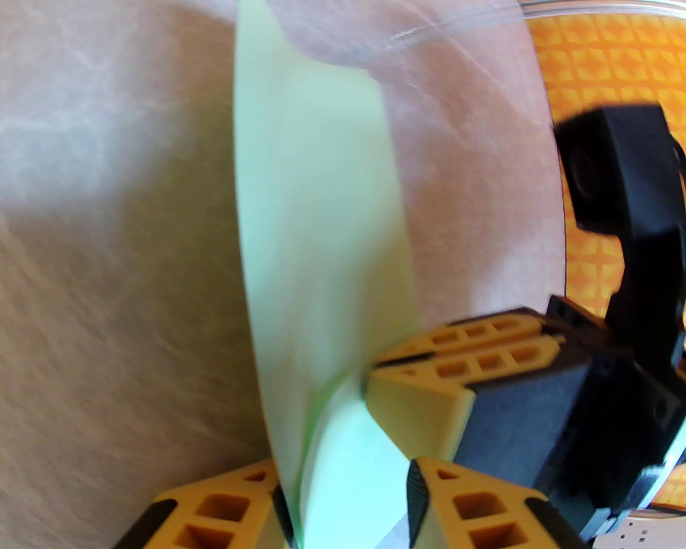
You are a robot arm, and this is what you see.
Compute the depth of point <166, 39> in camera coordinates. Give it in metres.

0.061 metres

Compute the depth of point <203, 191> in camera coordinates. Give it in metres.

0.075 metres

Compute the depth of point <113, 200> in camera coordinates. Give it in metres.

0.060 metres

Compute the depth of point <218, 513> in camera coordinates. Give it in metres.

0.067 metres

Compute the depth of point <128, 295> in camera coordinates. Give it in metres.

0.064 metres

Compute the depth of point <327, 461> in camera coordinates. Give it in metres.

0.108 metres

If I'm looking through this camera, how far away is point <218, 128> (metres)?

0.076 metres

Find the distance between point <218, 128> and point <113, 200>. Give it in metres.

0.031 metres

